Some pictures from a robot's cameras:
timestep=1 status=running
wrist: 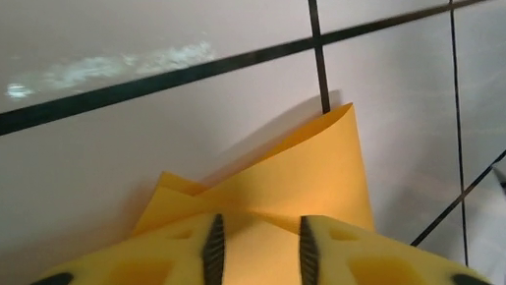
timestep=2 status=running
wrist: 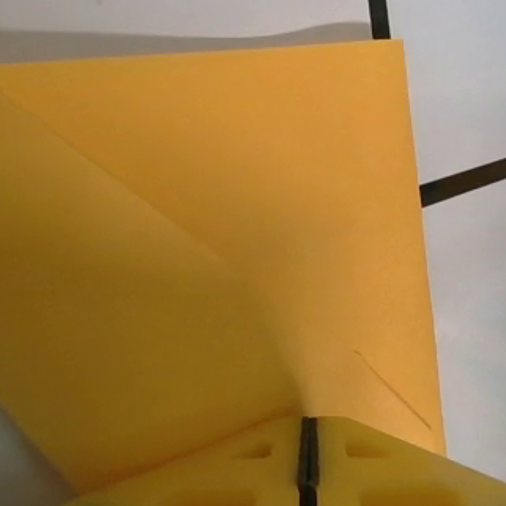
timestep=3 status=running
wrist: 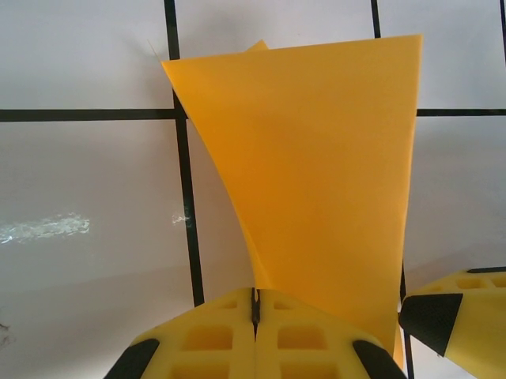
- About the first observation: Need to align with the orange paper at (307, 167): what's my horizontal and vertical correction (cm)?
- 1.4 cm right and 0.0 cm up
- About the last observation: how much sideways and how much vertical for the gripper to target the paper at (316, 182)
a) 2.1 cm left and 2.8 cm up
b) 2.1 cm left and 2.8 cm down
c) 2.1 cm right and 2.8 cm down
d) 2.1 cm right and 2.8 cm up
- d
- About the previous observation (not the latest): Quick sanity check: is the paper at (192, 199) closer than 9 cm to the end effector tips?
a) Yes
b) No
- a
